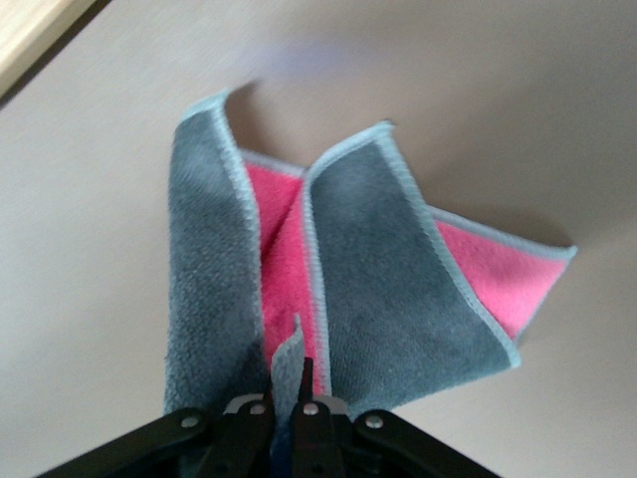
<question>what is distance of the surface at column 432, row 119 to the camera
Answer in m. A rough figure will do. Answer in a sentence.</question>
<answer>From the lens, the surface at column 432, row 119 is about 0.16 meters away.</answer>
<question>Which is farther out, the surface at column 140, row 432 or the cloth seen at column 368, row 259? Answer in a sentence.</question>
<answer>Of the surface at column 140, row 432 and the cloth seen at column 368, row 259, the more remote from the camera is the cloth seen at column 368, row 259.</answer>
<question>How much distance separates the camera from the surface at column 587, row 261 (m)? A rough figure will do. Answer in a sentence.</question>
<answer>The surface at column 587, row 261 has a depth from the camera of 0.19 meters.</answer>
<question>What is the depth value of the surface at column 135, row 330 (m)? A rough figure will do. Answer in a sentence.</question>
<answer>The image puts the surface at column 135, row 330 at a depth of 0.22 meters.</answer>
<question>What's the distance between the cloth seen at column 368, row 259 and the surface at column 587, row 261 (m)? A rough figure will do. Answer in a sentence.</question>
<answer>Going straight from the cloth seen at column 368, row 259 to the surface at column 587, row 261 covers 0.11 meters.</answer>
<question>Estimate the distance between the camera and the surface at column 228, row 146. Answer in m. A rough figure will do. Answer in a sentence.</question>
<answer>Looking through the camera, the surface at column 228, row 146 is about 0.16 meters away.</answer>
